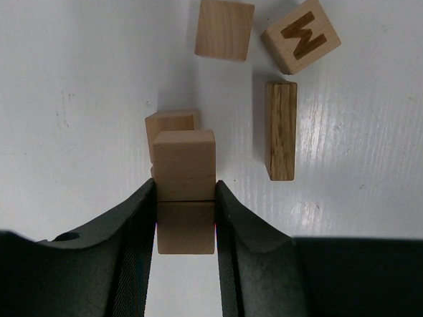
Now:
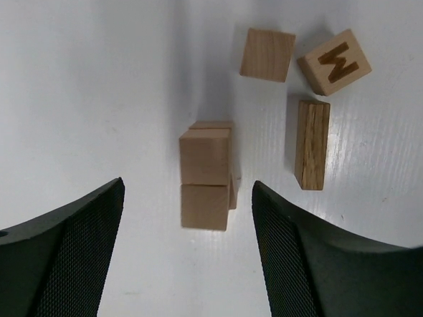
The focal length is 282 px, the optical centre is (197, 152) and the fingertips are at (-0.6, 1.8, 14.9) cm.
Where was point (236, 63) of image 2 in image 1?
[191, 41]
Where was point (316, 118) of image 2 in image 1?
[282, 100]
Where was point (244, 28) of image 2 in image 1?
out of view
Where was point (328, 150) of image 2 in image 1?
[300, 136]
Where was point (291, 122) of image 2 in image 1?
[258, 106]
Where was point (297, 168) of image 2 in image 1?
[266, 157]
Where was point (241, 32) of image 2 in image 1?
[196, 4]
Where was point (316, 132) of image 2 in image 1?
[283, 116]
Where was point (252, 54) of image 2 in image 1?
[207, 28]
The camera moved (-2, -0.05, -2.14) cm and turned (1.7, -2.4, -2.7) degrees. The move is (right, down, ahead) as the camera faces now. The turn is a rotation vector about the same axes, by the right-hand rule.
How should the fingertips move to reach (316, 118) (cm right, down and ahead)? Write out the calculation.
In image 1: (282, 100)
Lens distortion: small
With the camera's turn undone = (282, 100) rotated by (-1.7, 2.4, 2.7) degrees = (297, 112)
Shift in x = 297 - 316 = -19 px
Pixels from centre = 297 - 197 = 100 px
Depth = (focal length * move right - pixels from centre * move ahead) / shift = (282 * (-2) - 100 * (-2.14)) / (-19) = (-564 - (-214)) / (-19) = -350 / (-19) = 18.4 cm
Right of the camera = (x - centre x) * depth / focal length = (316 - 197) * 18.4 / 282 = 7.8 cm
Down from the camera = (y - centre y) * depth / focal length = (118 - 152) * 18.4 / 282 = -2.2 cm
From the fingertips = (right, down, depth) - fingertips = (7.8, -2.2, 18.4) - (-0.6, 1.8, 14.9) = (8.4, -4.0, 3.5) cm
Between the fingers? no
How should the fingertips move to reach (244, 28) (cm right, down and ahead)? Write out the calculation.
In image 1: out of view, so can't triangulate
Estimated depth ≈ 20.2 cm
Right of the camera = (x - centre x) * depth / focal length = (244 - 197) * 20.2 / 282 = 3.4 cm
Down from the camera = (y - centre y) * depth / focal length = (28 - 152) * 20.2 / 282 = -8.9 cm
From the fingertips = (right, down, depth) - fingertips = (3.4, -8.9, 20.2) - (-0.6, 1.8, 14.9) = (4.0, -10.7, 5.3) cm
Between the fingers? no
